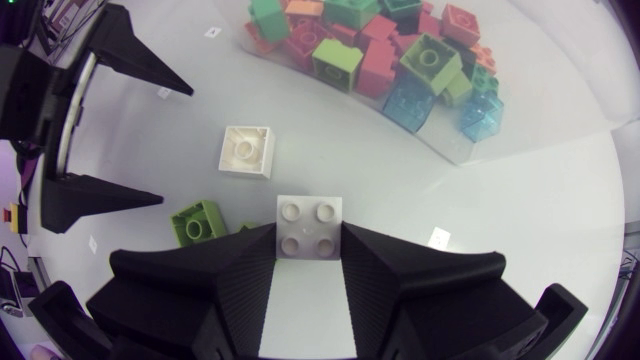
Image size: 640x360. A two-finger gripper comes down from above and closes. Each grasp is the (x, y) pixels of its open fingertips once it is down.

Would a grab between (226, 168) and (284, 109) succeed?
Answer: No

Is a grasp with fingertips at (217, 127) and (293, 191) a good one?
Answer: Yes

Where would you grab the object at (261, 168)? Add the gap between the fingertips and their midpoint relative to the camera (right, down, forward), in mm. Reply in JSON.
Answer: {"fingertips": [[219, 154], [288, 160]], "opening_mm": 54, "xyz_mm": [-42, -8, 159]}

